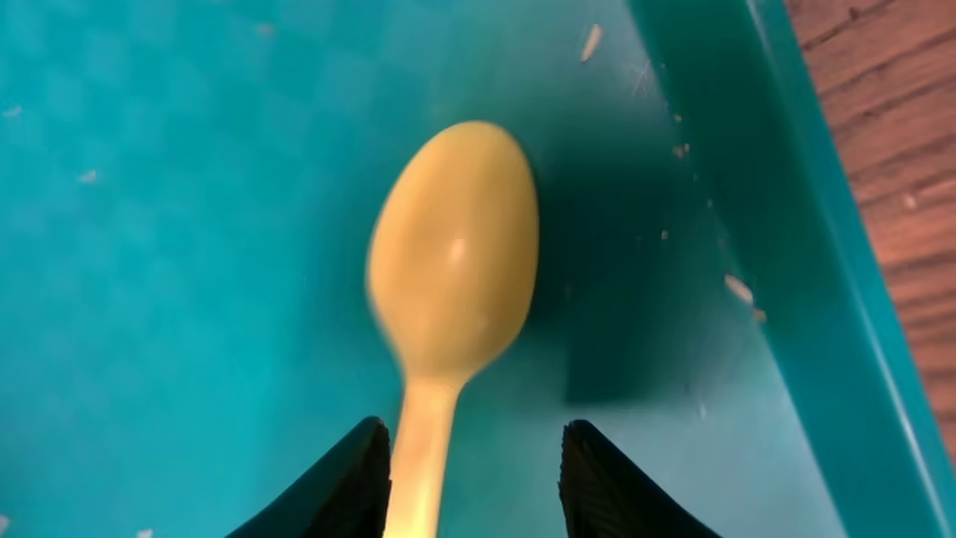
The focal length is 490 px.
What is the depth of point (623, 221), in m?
0.097
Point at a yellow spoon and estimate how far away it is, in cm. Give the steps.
Pixel: (453, 254)
Endpoints: (383, 329), (519, 329)
Apparent size = 519 − 383 = 136 px
True size ≈ 2.9 cm
Depth = focal length × true size / apparent size = 490 × 2.9 / 136 = 10.4 cm
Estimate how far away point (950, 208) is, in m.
0.085
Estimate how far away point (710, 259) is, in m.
0.094
